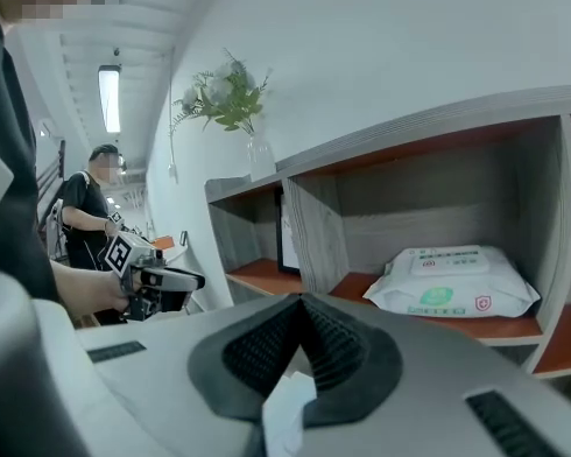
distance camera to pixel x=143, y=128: 222.1 cm
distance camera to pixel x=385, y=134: 22.9 cm
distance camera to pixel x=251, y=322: 7.1 cm
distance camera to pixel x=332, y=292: 30.1 cm
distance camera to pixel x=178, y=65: 93.8 cm
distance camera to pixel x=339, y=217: 33.1 cm
